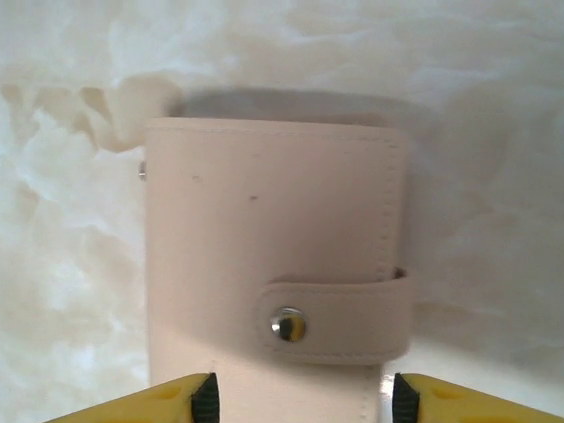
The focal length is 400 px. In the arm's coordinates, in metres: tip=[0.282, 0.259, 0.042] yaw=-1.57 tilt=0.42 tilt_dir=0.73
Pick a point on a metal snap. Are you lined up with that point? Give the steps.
Metal snap: at (288, 325)
Spot straight below the gripper: (319, 369)
Gap right in the picture ≈ -0.008 m
Gap up in the picture ≈ 0.012 m
Picture right, in the arm's axes = (cos(yaw), sin(yaw)) = (cos(-1.57), sin(-1.57)) = (0.001, -1.000)
Picture up, in the arm's axes = (-sin(yaw), cos(yaw)) = (1.000, 0.001)
Move = gap right × picture right + gap up × picture up = -0.008 × (0.001, -1.000) + 0.012 × (1.000, 0.001) = (0.012, 0.008) m
Target = tip + move = (0.282, 0.259) + (0.012, 0.008) = (0.294, 0.267) m
Length of the move = √(0.012² + 0.008²) = 0.014 m
Lined up (within 0.02 m)? 0.014 < 0.02, so yes
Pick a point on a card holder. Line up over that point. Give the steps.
Card holder: at (274, 260)
Spot straight below the gripper: (319, 369)
Gap right in the picture ≈ -0.012 m
Gap up in the picture ≈ 0.029 m
Picture right, in the arm's axes = (cos(yaw), sin(yaw)) = (cos(-1.57), sin(-1.57)) = (0.001, -1.000)
Picture up, in the arm's axes = (-sin(yaw), cos(yaw)) = (1.000, 0.001)
Move = gap right × picture right + gap up × picture up = -0.012 × (0.001, -1.000) + 0.029 × (1.000, 0.001) = (0.029, 0.012) m
Target = tip + move = (0.282, 0.259) + (0.029, 0.012) = (0.311, 0.271) m
Length of the move = √(0.029² + 0.012²) = 0.031 m
Already lined up (within 0.02 m)? 0.031 ≥ 0.02, so no
